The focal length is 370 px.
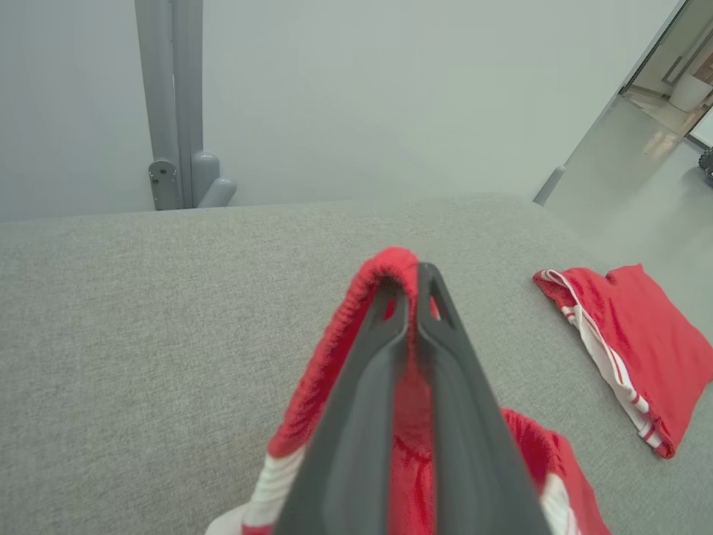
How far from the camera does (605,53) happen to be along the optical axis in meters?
0.698

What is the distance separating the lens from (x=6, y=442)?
18.0cm

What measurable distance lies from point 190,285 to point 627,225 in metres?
1.805

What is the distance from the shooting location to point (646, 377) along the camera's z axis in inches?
11.34

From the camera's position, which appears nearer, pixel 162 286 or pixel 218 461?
pixel 218 461

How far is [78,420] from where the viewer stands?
19.3 cm

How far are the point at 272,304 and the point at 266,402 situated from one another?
0.230ft

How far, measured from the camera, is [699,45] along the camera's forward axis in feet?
10.118

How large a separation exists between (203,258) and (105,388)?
0.340 feet

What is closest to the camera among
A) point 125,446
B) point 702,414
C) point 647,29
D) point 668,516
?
point 125,446

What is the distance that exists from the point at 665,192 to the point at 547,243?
7.149ft

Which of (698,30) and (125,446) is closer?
(125,446)

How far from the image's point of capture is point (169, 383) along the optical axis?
0.215 metres

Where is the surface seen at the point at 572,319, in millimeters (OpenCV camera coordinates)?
(206, 50, 325)

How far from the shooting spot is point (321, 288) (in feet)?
0.950

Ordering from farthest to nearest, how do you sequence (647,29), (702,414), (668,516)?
(647,29)
(702,414)
(668,516)

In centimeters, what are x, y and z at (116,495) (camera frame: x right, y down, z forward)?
(-11.1, 10.5, 17.7)

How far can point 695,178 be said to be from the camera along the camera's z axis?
221.0 centimetres

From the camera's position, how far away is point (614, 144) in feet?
7.256

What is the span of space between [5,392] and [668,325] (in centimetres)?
51.8

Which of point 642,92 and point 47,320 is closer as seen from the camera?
point 47,320

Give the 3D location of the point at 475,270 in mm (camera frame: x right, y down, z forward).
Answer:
(119, 4, 350)

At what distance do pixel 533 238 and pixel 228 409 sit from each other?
38.1cm
